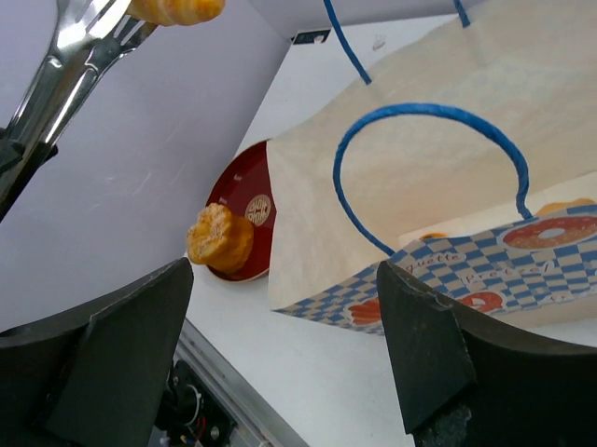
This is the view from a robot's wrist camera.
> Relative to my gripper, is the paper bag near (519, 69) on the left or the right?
right
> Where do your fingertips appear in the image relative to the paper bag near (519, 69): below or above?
The fingertips appear below the paper bag near (519, 69) in the image.
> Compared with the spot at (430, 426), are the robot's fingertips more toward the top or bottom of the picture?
The robot's fingertips are nearer the top of the picture than the spot at (430, 426).
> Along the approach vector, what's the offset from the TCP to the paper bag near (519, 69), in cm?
Roughly 19.0 cm ahead of the tips.
